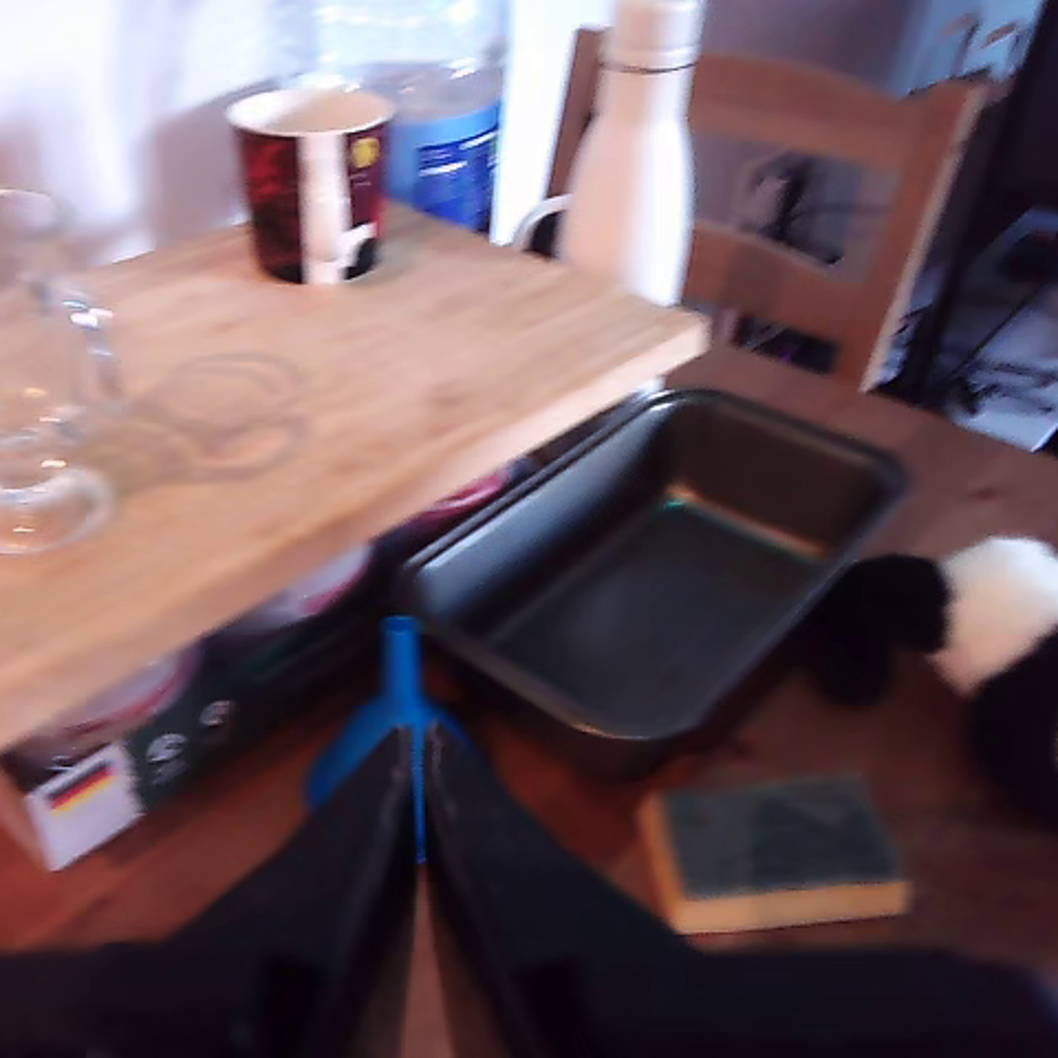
How far should the jaws open to grab the cup at (311, 144) (millimetres)? Return JSON.
Answer:
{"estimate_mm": 70}
So how long's the cup at (311, 144) (millimetres)? Return JSON.
Answer:
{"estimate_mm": 105}
